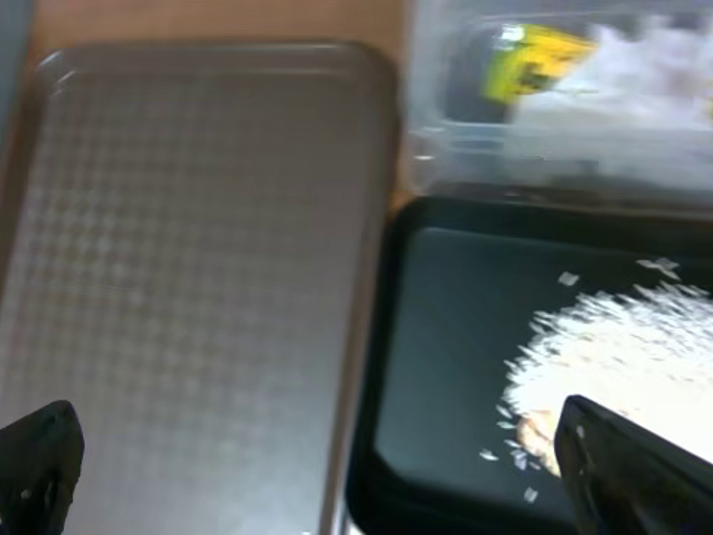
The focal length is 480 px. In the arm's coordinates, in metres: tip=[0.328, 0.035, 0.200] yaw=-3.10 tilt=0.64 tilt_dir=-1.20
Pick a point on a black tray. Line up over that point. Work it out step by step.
Black tray: pixel (477, 254)
Spot straight below the gripper: (391, 380)
Gap right in the image ≈ 0.054 m
Gap up in the image ≈ 0.075 m
Image right, in the arm's axes = (cos(yaw), sin(yaw)) = (cos(-3.10), sin(-3.10)) = (-0.999, -0.042)
Image up, in the arm's axes = (-sin(yaw), cos(yaw)) = (0.042, -0.999)
Move = gap right * image right + gap up * image up = 0.054 * (-0.999, -0.042) + 0.075 * (0.042, -0.999) = (-0.051, -0.077) m
Goal = tip + move = (0.328, 0.035) + (-0.051, -0.077) = (0.277, -0.042) m
Distance to move = sqrt((-0.051)^2 + (-0.077)^2) = 0.092 m
Lined up to begin with (within 0.02 m)? 0.092 >= 0.02, so no
